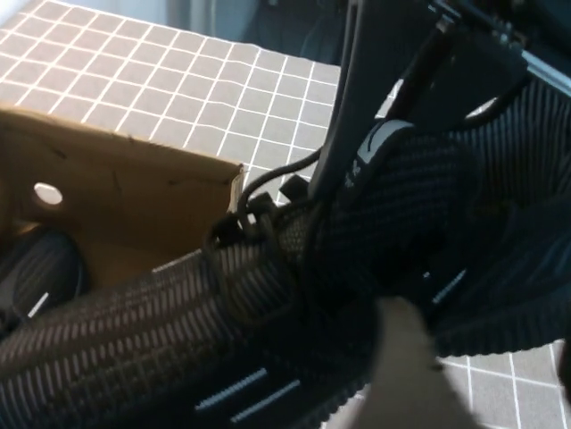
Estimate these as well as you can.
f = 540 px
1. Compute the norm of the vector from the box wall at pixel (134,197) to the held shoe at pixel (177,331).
306 mm
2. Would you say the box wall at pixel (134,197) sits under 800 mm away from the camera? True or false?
true
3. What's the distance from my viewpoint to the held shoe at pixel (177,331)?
159 mm
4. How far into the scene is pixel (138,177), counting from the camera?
425 mm
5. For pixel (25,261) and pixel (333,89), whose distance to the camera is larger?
pixel (333,89)
